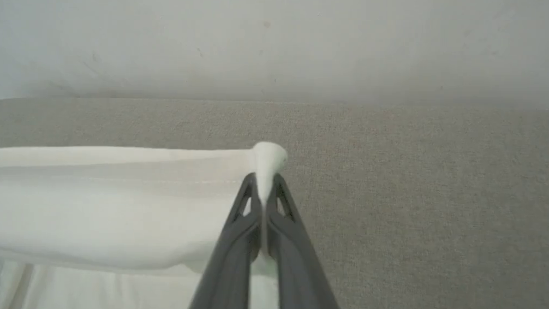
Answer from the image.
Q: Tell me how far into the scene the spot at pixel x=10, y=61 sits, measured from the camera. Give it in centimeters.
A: 55.2 cm, roughly.
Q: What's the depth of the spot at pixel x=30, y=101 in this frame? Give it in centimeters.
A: It's roughly 47.2 cm from the lens.
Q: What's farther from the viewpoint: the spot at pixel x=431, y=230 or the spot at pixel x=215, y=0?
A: The spot at pixel x=215, y=0 is the farther one.
